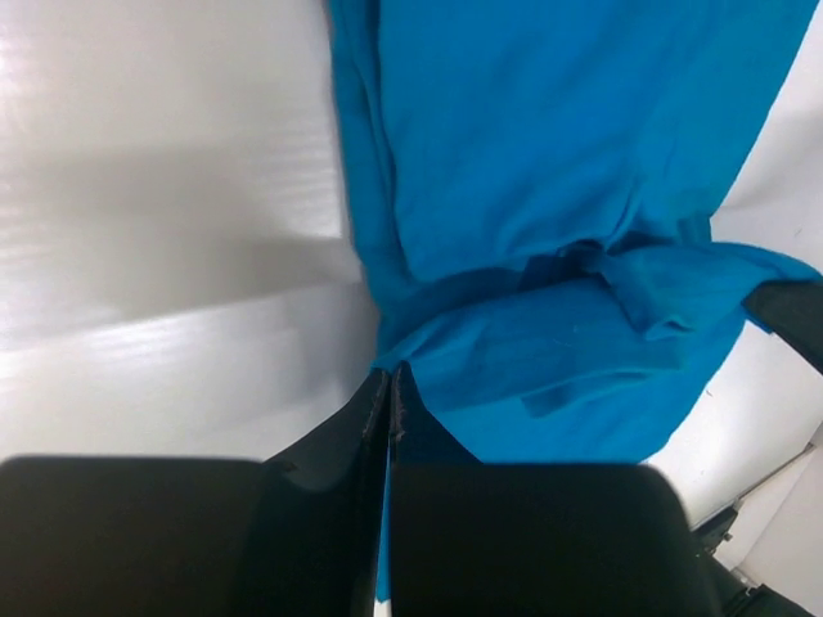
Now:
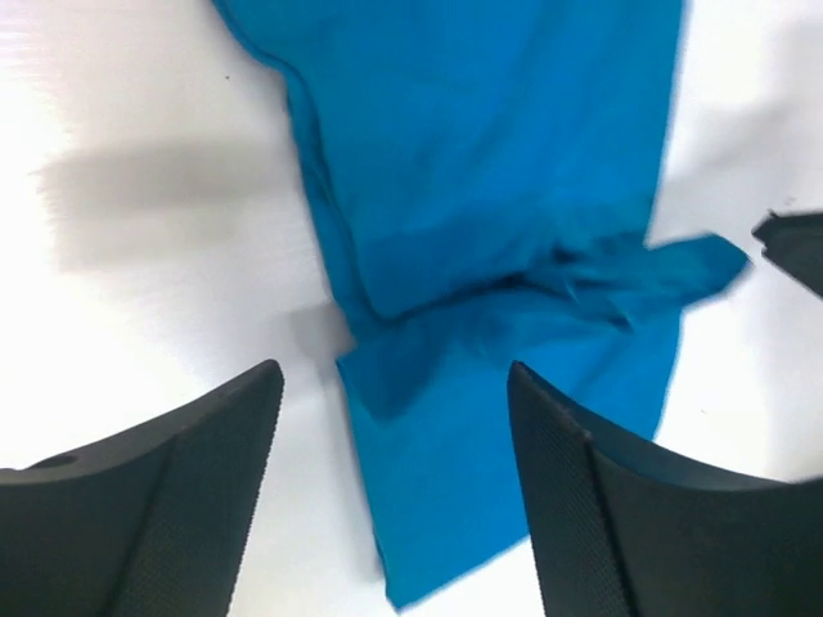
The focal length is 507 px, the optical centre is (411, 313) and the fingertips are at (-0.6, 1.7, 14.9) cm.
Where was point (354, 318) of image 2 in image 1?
[377, 278]
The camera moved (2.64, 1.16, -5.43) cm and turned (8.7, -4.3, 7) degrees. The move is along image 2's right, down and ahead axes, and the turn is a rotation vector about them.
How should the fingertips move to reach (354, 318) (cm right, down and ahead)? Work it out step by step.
Same point in image 1: (377, 278)
Lens distortion: small
Corrected for the turn = (377, 278) rotated by (-8.7, 4.3, -7) degrees = (416, 357)
Parallax in x = 416 - 354 = 62 px
Pixels from centre = 416 - 411 = 5 px
Depth = (focal length * move right - pixels from centre * move ahead) / parallax = (507 * 2.64 - 5 * (-5.43)) / 62 = (1338.48 - (-27.15)) / 62 = 1365.63 / 62 = 22.0 cm
Right of the camera = (x - centre x) * depth / focal length = (354 - 411) * 22.0 / 507 = -2.5 cm
Down from the camera = (y - centre y) * depth / focal length = (318 - 313) * 22.0 / 507 = 0.2 cm
From the fingertips = (right, down, depth) - fingertips = (-2.5, 0.2, 22.0) - (-0.6, 1.7, 14.9) = (-1.9, -1.5, 7.1) cm
Would closing now pinch that exact spot? no
